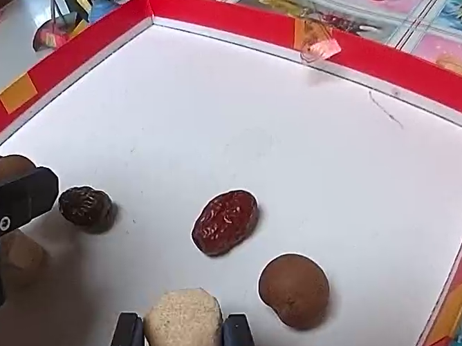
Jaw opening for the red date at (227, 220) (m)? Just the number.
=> 0.02
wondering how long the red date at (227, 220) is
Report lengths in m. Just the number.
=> 0.03
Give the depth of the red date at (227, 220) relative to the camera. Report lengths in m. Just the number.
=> 0.17
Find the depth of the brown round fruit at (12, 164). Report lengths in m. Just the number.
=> 0.16
